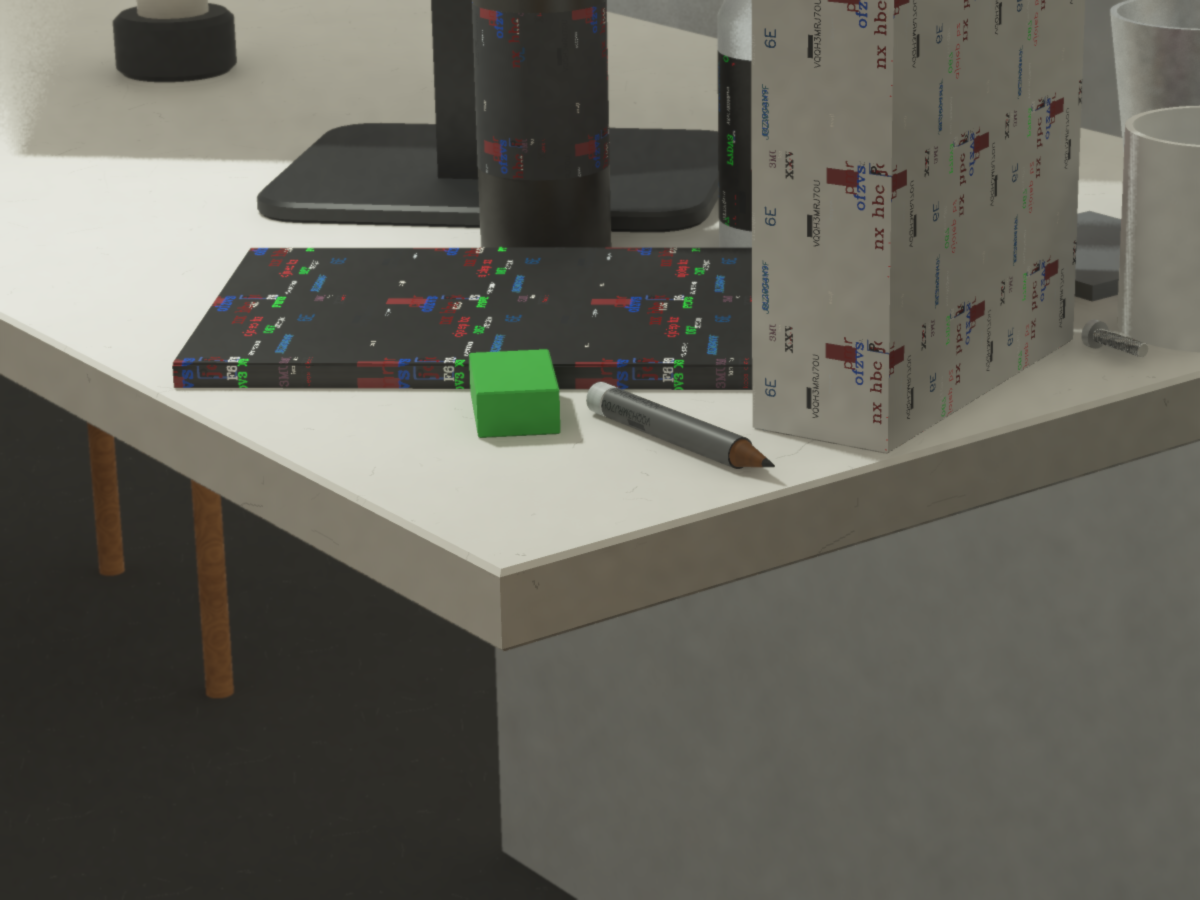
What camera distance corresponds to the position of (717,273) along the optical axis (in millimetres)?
1273

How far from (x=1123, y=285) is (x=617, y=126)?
17.20 inches

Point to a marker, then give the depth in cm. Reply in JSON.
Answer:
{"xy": [675, 427], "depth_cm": 108.7}

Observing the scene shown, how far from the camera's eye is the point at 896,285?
3.489 feet

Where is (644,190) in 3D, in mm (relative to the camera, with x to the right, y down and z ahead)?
(21, -124, 1411)

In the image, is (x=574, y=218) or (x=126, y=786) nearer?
(x=574, y=218)

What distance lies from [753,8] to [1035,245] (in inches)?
6.83

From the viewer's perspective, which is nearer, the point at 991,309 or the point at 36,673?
the point at 991,309

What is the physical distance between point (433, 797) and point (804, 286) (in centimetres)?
176.4

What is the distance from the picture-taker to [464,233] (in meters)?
1.382

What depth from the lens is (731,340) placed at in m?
1.182

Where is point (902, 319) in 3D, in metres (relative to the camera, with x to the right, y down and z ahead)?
(0.110, -0.047, 1.072)

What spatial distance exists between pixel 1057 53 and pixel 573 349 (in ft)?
0.729

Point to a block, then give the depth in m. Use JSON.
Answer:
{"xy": [514, 393], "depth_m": 1.102}

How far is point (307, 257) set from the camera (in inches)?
51.59

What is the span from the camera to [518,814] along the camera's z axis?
8.667 feet

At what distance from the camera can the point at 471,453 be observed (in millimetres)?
1091

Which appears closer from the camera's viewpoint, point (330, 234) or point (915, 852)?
point (330, 234)

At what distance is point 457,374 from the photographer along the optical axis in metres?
1.161
